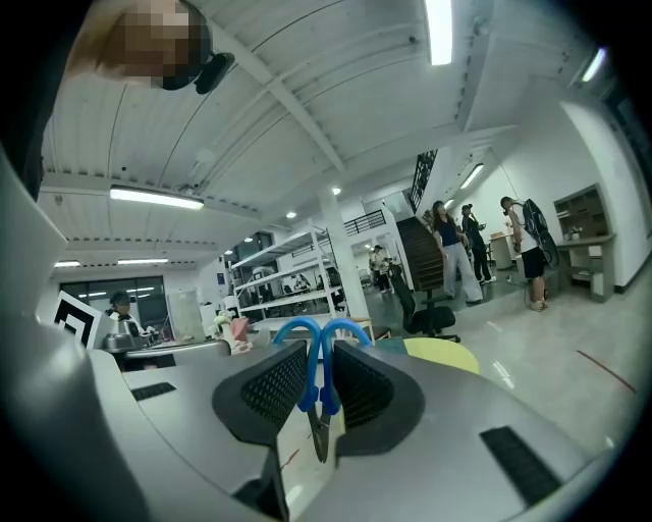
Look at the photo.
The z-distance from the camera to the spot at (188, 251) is 3.0 m.
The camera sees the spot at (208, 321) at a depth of 3.9 m.
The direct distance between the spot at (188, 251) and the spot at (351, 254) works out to 3.8 m.
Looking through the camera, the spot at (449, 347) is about 0.6 m away.
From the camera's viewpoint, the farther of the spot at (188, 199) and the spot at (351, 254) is the spot at (351, 254).
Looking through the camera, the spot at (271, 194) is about 2.5 m away.
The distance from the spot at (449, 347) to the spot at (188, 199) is 2.6 m.
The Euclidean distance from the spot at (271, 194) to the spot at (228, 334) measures 2.2 m.
